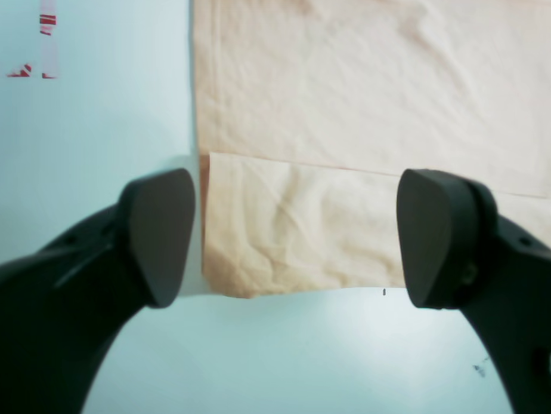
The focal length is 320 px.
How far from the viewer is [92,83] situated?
232 millimetres

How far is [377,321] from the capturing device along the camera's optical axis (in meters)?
0.246

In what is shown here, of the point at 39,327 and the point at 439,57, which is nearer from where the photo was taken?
the point at 39,327

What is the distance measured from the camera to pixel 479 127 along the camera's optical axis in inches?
11.22

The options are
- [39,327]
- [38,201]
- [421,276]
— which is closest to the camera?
[39,327]

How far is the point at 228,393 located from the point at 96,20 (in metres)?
0.273

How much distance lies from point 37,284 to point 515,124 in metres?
0.371

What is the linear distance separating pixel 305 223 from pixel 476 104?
0.664ft

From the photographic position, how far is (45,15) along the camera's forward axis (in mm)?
231

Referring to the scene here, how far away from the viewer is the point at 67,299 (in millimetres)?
65

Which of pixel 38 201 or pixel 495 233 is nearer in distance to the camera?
pixel 495 233

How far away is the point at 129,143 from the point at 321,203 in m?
0.142

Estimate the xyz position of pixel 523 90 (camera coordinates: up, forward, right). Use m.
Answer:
(0.115, 0.298, 0.245)

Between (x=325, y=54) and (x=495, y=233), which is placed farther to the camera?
(x=325, y=54)

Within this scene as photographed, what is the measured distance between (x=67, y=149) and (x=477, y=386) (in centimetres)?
36.0

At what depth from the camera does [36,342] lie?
0.059 metres

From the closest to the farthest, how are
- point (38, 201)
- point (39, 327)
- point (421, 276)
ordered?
point (39, 327), point (421, 276), point (38, 201)

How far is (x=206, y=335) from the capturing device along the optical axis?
0.224 m

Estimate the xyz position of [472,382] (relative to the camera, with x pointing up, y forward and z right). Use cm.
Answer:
(-14.7, 25.4, 16.5)

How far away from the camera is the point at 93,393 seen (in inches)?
8.24

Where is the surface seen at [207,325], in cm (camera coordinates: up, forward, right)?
(-8.0, 22.5, -4.6)

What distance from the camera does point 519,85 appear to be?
0.299m

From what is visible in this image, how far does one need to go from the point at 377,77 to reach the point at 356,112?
0.039 metres
